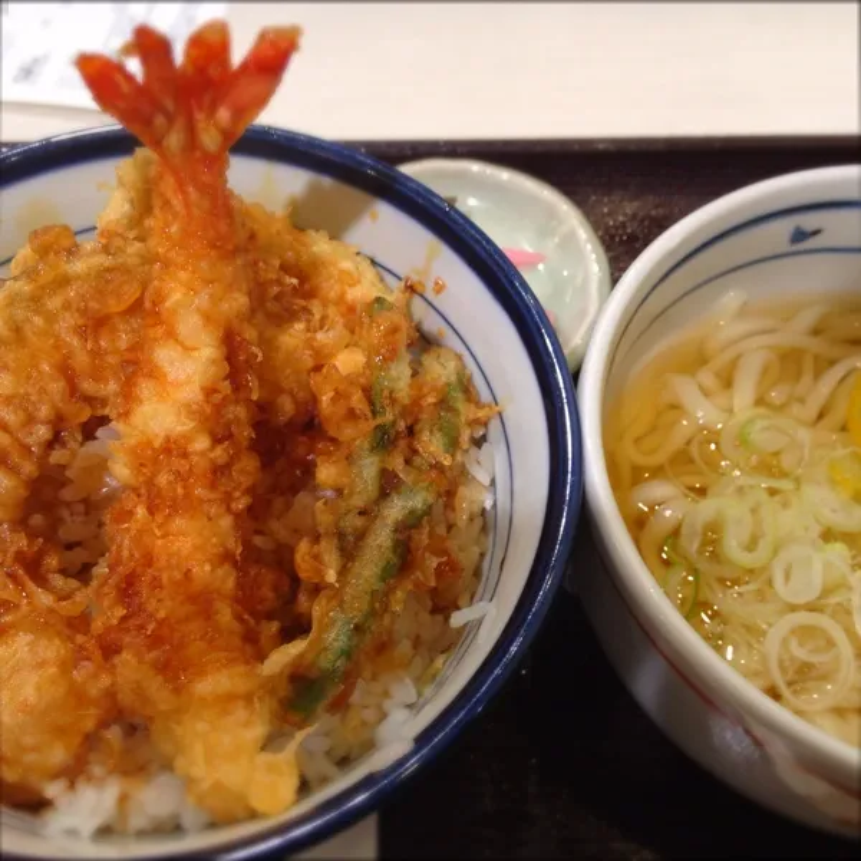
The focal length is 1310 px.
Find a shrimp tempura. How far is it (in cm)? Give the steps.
Position in the image: (193, 431)
Endpoints: (193, 35), (215, 815)
Size in the image = √((215 - 193)² + (815 - 35)²) = 780 px
Actual size ≈ 15.0 cm
Depth = focal length × actual size / size in the image = 1310 × 15.0 / 780 = 25.2 cm
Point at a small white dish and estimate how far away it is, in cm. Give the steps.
Position in the image: (531, 231)
Endpoints: (449, 158), (599, 310)
Size in the image = √((599 - 449)² + (310 - 158)²) = 214 px
Actual size ≈ 5.8 cm
Depth = focal length × actual size / size in the image = 1310 × 5.8 / 214 = 35.5 cm
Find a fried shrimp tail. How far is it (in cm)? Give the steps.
Position in the image: (191, 88)
Endpoints: (96, 102), (283, 73)
Size in the image = √((283 - 96)² + (102 - 73)²) = 189 px
Actual size ≈ 3.6 cm
Depth = focal length × actual size / size in the image = 1310 × 3.6 / 189 = 25.0 cm
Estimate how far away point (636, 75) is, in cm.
43.3
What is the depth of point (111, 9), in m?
0.433
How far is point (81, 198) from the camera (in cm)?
29.2
